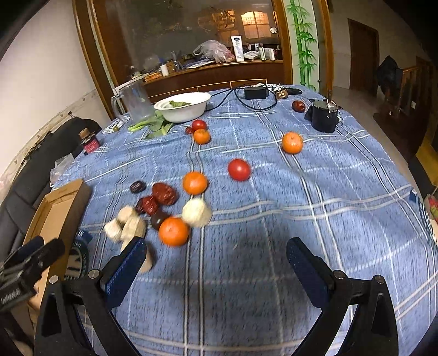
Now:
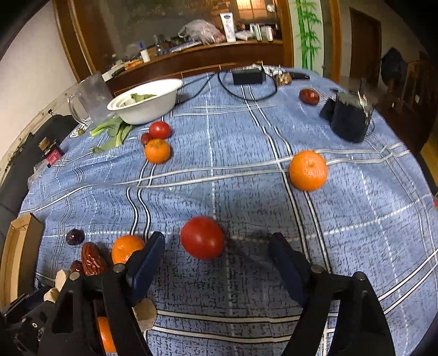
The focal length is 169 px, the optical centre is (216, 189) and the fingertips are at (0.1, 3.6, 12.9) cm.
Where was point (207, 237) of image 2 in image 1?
[243, 167]
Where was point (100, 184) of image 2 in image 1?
[159, 155]
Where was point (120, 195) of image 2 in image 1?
[181, 157]
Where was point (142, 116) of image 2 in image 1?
[181, 117]
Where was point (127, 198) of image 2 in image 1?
[187, 158]
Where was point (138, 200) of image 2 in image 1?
[196, 158]
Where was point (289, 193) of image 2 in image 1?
[282, 155]
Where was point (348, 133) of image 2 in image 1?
[321, 126]
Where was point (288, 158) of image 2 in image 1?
[282, 139]
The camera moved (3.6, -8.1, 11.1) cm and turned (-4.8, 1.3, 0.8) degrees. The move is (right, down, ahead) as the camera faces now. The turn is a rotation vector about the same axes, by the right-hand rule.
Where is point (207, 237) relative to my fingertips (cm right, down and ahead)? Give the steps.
In image 1: (243, 167)
Lens distortion: small
Corrected for the turn = (243, 167) rotated by (4.8, -1.3, -0.8) degrees = (239, 152)
Disparity in y = 152 − 237 = -85 px
Pixels from centre = 152 − 189 = -37 px
Depth = (focal length × move down − pixels from centre × move ahead) ÷ disparity = (169 × (-8.1) − (-37) × 11.1) ÷ (-85) = (-1368.9 − (-410.7)) ÷ (-85) = -958.2 ÷ (-85) = 11.3 cm
Right of the camera ≈ -0.6 cm
Down from the camera ≈ 3.4 cm
From the fingertips = (right, down, depth) − fingertips = (-0.6, 3.4, 11.3) − (0.1, 3.6, 12.9) = (-0.7, -0.2, -1.6) cm
Between the fingers? yes
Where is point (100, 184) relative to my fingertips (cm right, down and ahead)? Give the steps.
In image 1: (159, 155)
Lens distortion: too large to triangulate
Estimated depth ≈ 18.3 cm
Right of the camera ≈ -15.2 cm
Down from the camera ≈ -0.6 cm
From the fingertips = (right, down, depth) − fingertips = (-15.2, -0.6, 18.3) − (0.1, 3.6, 12.9) = (-15.3, -4.2, 5.4) cm
Between the fingers? no
